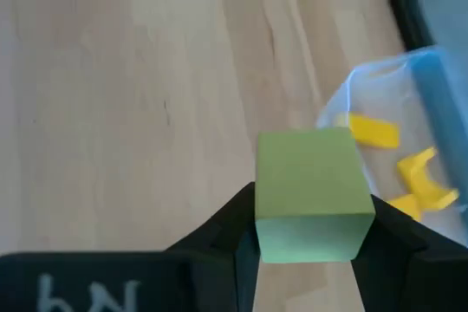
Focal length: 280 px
Input: Which direction, left or right in the image, do you nudge the light green block seen at column 313, row 204 to move it farther from the yellow block seen at column 437, row 196?
(a) right
(b) left
Output: (b)
Input: If this image were rotated 180 degrees, on which side of the yellow block seen at column 437, row 196 would the light green block seen at column 313, row 204 be, right or left?
(a) left
(b) right
Output: (b)
Input: If the light green block seen at column 313, row 204 were perfectly sharp in this shot, would any blur on the yellow block seen at column 437, row 196 come from it being in front of the focus or behind the focus?
(a) behind the focus
(b) in front of the focus
Output: (a)
